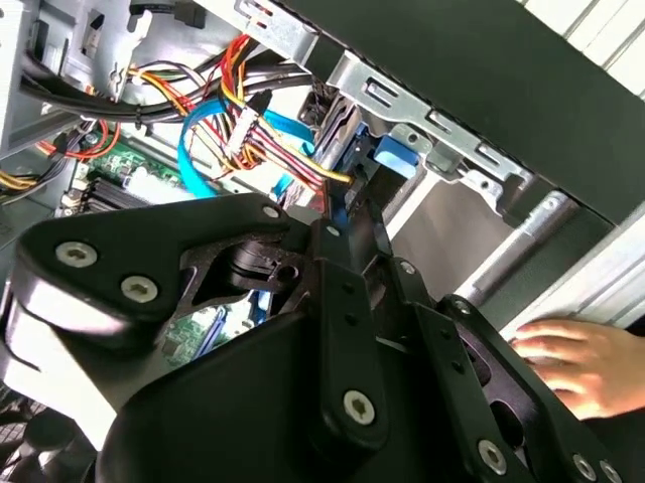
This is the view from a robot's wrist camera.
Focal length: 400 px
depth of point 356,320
Point 356,320 sits about 8.4 centimeters away.
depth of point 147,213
Point 147,213 sits about 8.6 centimeters away.
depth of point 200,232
Point 200,232 sits about 8.9 centimeters away.
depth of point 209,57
Point 209,57 sits about 29.0 centimeters away.
